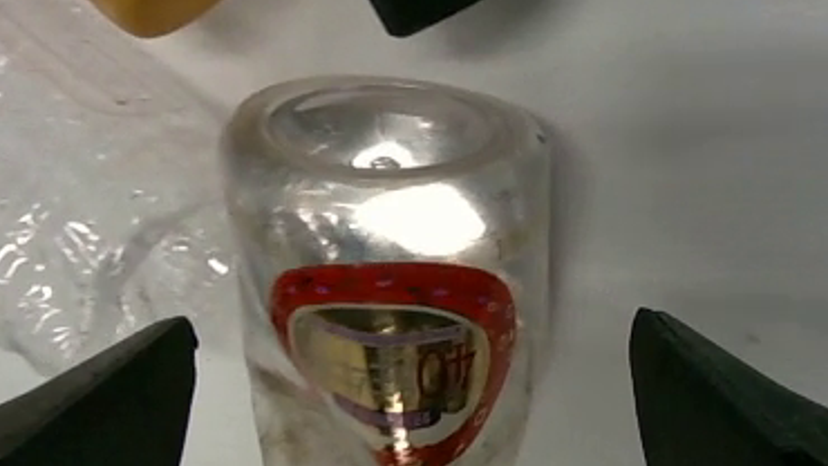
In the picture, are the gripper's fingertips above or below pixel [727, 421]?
above

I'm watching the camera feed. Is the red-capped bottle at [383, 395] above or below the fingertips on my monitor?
below

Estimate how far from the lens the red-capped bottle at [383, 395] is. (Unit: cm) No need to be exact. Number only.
14

